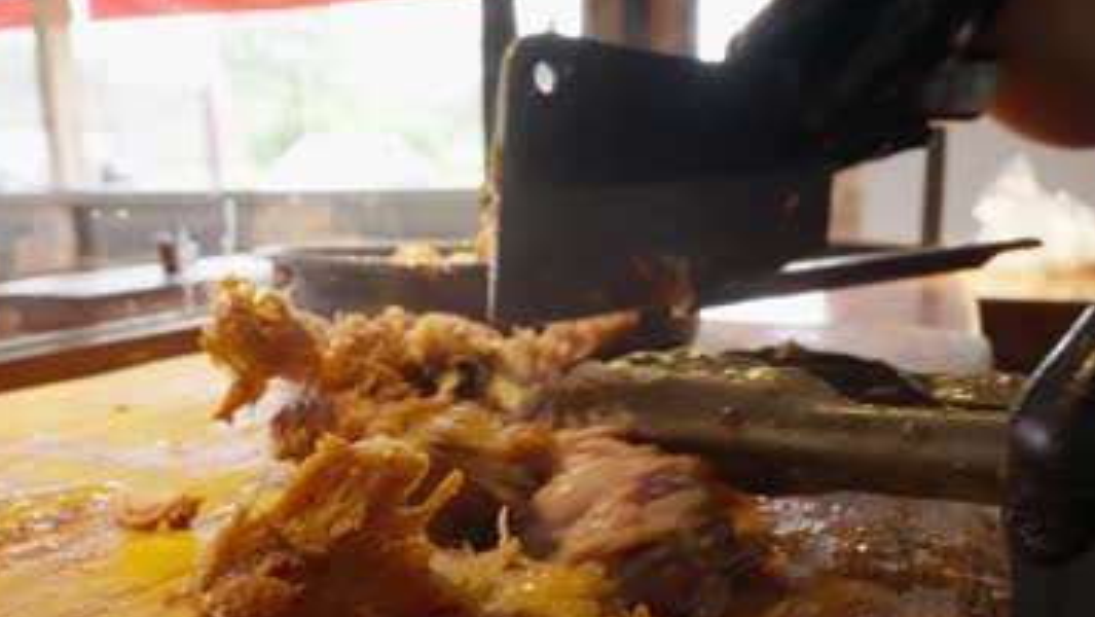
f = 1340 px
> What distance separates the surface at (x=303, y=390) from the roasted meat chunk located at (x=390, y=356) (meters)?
0.029 meters
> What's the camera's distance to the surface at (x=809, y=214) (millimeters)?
582 millimeters
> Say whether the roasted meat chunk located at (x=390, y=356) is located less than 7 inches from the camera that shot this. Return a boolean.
false
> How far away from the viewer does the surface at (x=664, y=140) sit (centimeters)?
50.0 centimeters
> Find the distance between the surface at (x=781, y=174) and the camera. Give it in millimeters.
555 millimeters
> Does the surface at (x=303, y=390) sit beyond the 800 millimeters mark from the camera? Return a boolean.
false
